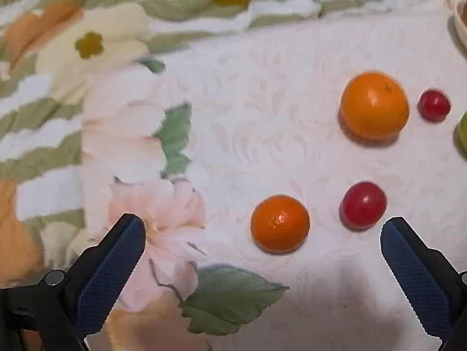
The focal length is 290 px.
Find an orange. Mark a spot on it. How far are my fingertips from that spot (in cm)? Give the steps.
Where the fingertips would meet: pixel (264, 211), depth ≈ 13.1 cm
Orange: pixel (373, 108), depth ≈ 20.2 cm
Forward = object depth - fingertip depth = 20.2 - 13.1 = 7.1 cm
Right of the fingertips ≈ 8.1 cm
Down from the fingertips ≈ -5.5 cm
Distance = sqrt(forward^2 + right^2 + down^2) = sqrt(7.1^2 + 8.1^2 + (-5.5)^2) = 12.1 cm
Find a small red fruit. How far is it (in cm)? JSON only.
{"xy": [363, 203], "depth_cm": 17.8}
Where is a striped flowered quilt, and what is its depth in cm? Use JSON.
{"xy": [31, 45], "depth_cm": 51.6}
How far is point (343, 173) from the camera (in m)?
0.22
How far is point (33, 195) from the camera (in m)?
0.37
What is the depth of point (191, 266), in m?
0.17
